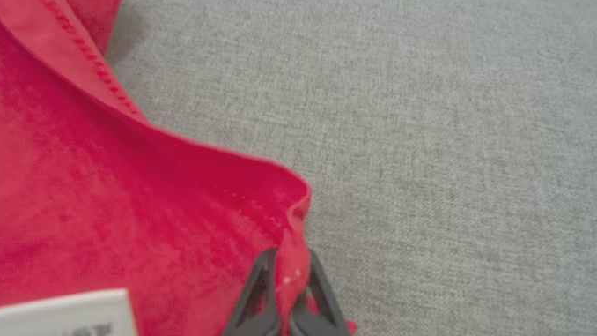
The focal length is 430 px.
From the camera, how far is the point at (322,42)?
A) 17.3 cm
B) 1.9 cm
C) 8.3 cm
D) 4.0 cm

A

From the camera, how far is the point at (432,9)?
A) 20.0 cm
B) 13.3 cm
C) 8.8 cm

A

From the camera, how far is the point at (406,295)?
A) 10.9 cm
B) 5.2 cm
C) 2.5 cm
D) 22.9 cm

A

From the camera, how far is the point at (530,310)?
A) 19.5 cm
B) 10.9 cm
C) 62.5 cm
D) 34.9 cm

B

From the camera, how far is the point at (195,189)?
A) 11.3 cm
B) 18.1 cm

A

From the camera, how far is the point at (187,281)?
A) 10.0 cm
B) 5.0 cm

A

